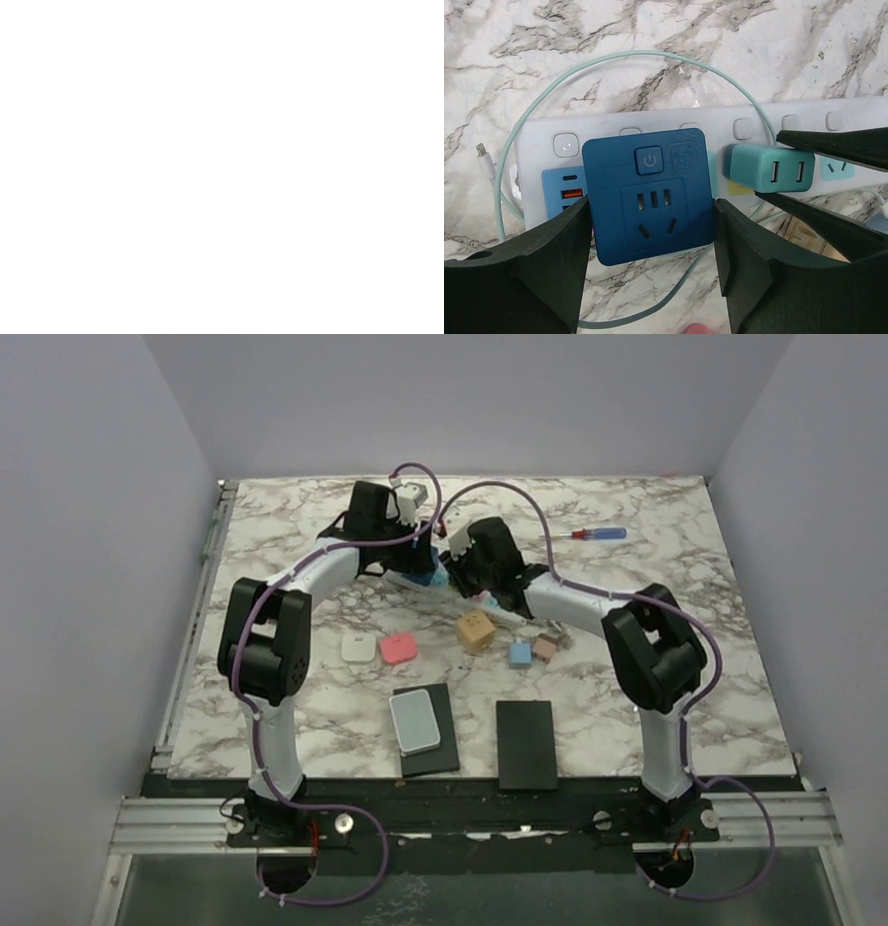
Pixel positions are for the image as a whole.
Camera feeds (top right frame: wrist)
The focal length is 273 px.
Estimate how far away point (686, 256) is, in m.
0.229
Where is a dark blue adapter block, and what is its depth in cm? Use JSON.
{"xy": [649, 195], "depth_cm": 12.7}
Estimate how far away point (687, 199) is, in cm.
13.2
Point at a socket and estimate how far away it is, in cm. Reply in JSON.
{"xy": [653, 122], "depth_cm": 18.6}
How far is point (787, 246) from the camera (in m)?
0.084
